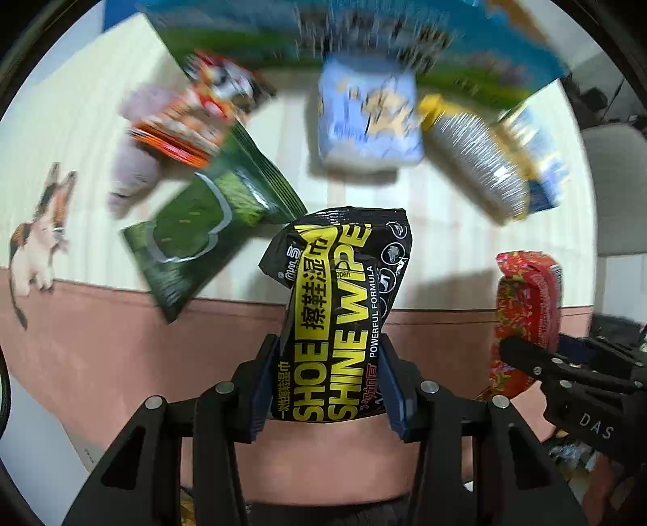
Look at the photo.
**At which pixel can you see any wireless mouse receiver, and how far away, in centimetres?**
no wireless mouse receiver visible

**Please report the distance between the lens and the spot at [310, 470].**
16.4 centimetres

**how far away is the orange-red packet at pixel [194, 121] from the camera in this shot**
13.4 centimetres

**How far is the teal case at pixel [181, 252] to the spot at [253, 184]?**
can't see any teal case

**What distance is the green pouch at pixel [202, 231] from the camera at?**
14.5 centimetres

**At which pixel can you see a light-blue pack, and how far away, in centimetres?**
[368, 117], 13.9 centimetres

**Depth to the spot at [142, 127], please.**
12.2 centimetres

